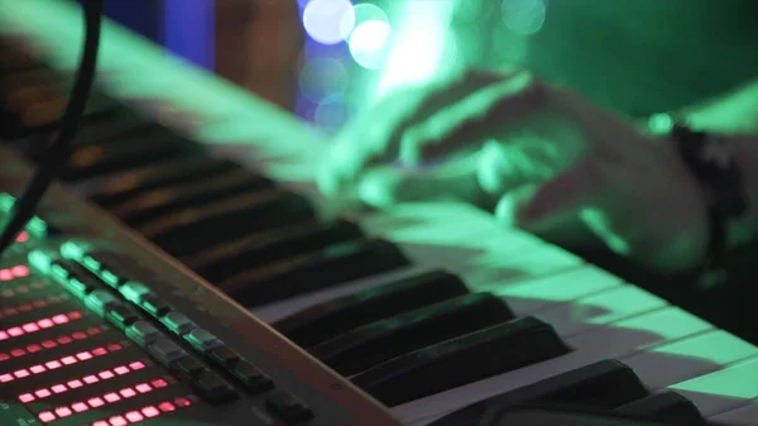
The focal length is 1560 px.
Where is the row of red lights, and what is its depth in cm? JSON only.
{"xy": [81, 382], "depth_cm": 53.7}
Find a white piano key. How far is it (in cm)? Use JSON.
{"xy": [599, 309], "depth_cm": 61.7}
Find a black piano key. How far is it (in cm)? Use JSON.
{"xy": [461, 360], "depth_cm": 57.0}
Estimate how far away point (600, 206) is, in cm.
69.4
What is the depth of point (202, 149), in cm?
79.2
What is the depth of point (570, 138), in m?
0.684
